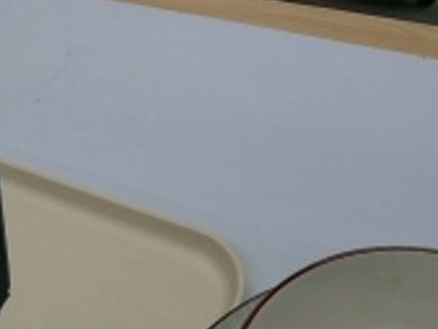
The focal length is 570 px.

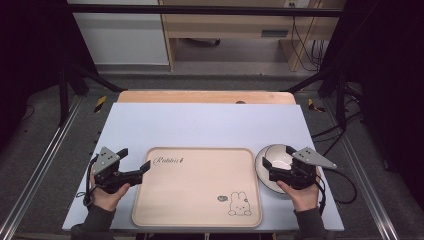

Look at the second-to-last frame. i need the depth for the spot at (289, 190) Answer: About 30.5 centimetres
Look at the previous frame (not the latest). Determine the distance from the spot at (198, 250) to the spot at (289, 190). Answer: About 6.6 centimetres
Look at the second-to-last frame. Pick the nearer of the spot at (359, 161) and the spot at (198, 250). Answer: The spot at (198, 250)
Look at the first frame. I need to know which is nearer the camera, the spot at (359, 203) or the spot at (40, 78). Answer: The spot at (359, 203)
